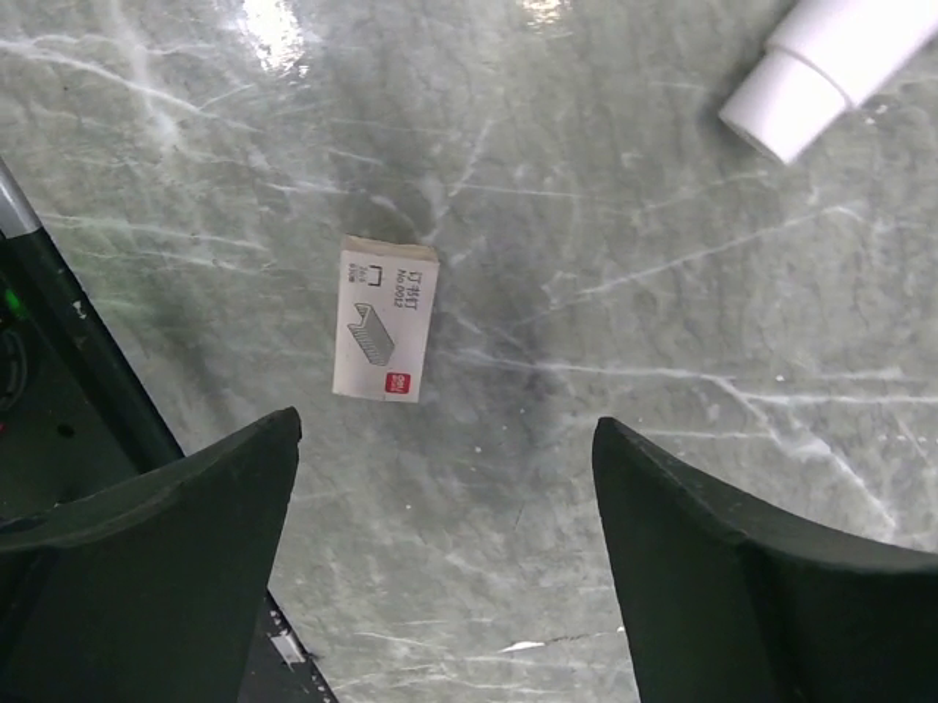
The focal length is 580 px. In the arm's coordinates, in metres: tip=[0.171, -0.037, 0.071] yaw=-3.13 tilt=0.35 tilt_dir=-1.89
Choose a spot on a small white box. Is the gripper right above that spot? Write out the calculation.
Small white box: pixel (389, 279)
Where the gripper would land: (433, 329)
Offset right in the image: about -0.014 m
Offset up in the image: about 0.019 m
Image right, in the arm's axes = (cos(yaw), sin(yaw)) = (cos(-3.13), sin(-3.13)) = (-1.000, -0.012)
Image up, in the arm's axes = (-sin(yaw), cos(yaw)) = (0.012, -1.000)
Move = offset right * image right + offset up * image up = -0.014 * (-1.000, -0.012) + 0.019 * (0.012, -1.000) = (0.014, -0.019) m
Target = tip + move = (0.171, -0.037) + (0.014, -0.019) = (0.185, -0.056) m
Length of the move = sqrt(0.014^2 + (-0.019)^2) = 0.024 m
Lined up (within 0.02 m)? 0.024 >= 0.02, so no
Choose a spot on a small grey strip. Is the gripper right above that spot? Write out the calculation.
Small grey strip: pixel (24, 213)
Where the gripper would land: (433, 329)
Offset right in the image: about -0.127 m
Offset up in the image: about 0.037 m
Image right, in the arm's axes = (cos(yaw), sin(yaw)) = (cos(-3.13), sin(-3.13)) = (-1.000, -0.012)
Image up, in the arm's axes = (-sin(yaw), cos(yaw)) = (0.012, -1.000)
Move = offset right * image right + offset up * image up = -0.127 * (-1.000, -0.012) + 0.037 * (0.012, -1.000) = (0.127, -0.035) m
Target = tip + move = (0.171, -0.037) + (0.127, -0.035) = (0.298, -0.072) m
Length of the move = sqrt(0.127^2 + (-0.035)^2) = 0.132 m
Lined up (within 0.02 m)? 0.132 >= 0.02, so no
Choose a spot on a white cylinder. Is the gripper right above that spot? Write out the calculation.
White cylinder: pixel (836, 50)
Where the gripper would land: (433, 329)
Offset right in the image: about 0.102 m
Offset up in the image: about 0.084 m
Image right, in the arm's axes = (cos(yaw), sin(yaw)) = (cos(-3.13), sin(-3.13)) = (-1.000, -0.012)
Image up, in the arm's axes = (-sin(yaw), cos(yaw)) = (0.012, -1.000)
Move = offset right * image right + offset up * image up = 0.102 * (-1.000, -0.012) + 0.084 * (0.012, -1.000) = (-0.101, -0.085) m
Target = tip + move = (0.171, -0.037) + (-0.101, -0.085) = (0.070, -0.122) m
Length of the move = sqrt((-0.101)^2 + (-0.085)^2) = 0.132 m
Lined up (within 0.02 m)? 0.132 >= 0.02, so no
